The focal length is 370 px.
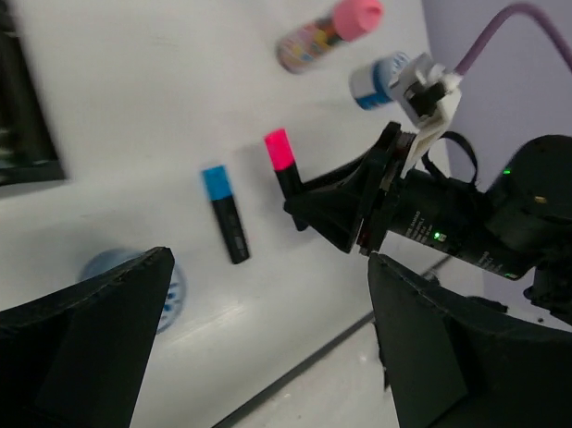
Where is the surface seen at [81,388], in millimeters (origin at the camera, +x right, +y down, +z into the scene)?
(-49, 42, 85)

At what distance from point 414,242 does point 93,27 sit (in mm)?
551

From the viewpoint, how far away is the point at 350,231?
0.323 meters

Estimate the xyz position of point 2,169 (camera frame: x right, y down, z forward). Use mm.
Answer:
(-169, -27, 213)

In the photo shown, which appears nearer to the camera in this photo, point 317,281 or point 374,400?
point 317,281

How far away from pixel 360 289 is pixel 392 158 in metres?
0.296

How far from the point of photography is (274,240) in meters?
0.432

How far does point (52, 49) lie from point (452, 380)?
35.3cm

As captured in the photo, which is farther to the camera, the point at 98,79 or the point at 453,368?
the point at 98,79

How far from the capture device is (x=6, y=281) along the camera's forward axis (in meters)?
0.263

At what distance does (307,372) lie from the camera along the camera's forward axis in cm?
45.1

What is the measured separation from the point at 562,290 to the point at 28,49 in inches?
17.15

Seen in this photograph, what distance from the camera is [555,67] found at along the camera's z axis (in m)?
0.612

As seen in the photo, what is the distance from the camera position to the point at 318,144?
49.0cm

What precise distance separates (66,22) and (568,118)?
0.736 m

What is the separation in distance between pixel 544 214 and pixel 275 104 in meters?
0.313

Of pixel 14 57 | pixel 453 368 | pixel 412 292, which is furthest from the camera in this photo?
pixel 14 57

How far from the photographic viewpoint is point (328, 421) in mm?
472

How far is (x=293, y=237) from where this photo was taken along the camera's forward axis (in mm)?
452

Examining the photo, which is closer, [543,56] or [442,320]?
[442,320]

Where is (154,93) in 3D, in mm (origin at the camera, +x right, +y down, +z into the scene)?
(-126, -115, 344)

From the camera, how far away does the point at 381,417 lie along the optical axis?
0.552 meters

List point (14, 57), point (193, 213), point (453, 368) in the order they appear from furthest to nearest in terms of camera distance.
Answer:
point (193, 213)
point (14, 57)
point (453, 368)
